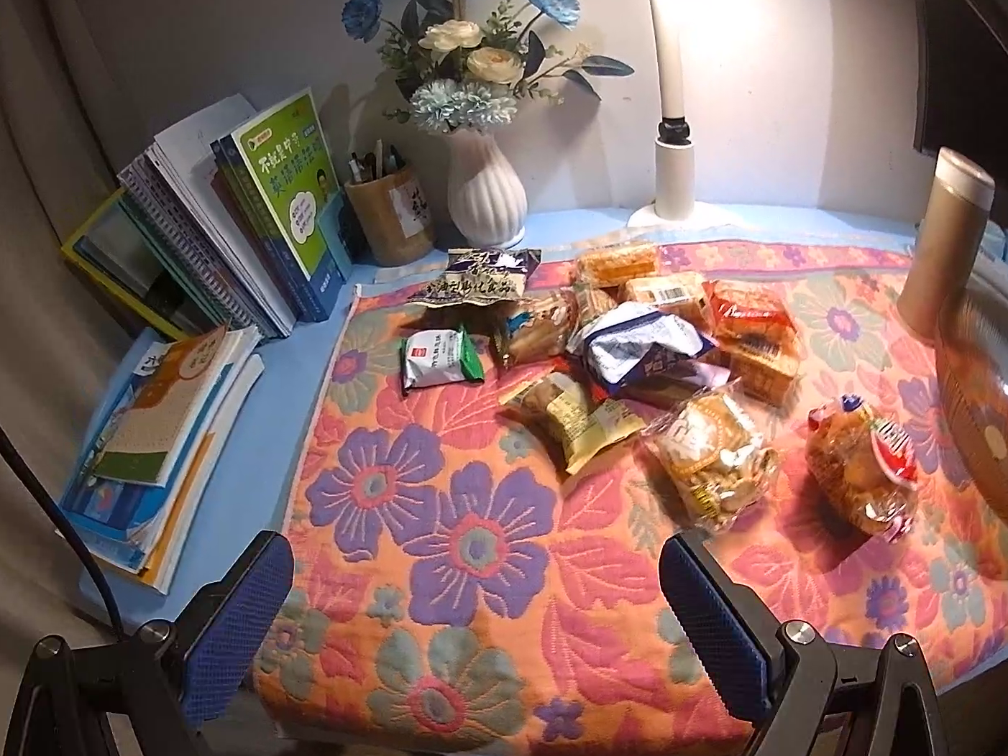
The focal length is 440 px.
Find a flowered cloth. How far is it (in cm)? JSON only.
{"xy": [468, 535], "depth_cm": 28.2}
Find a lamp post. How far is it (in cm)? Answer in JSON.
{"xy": [673, 168], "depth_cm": 40.5}
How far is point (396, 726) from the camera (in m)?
0.21
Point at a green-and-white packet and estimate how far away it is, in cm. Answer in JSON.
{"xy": [439, 358], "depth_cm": 36.8}
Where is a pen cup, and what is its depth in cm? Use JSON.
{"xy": [389, 215], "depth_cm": 49.9}
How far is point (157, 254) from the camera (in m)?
0.41
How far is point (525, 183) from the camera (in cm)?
53.2
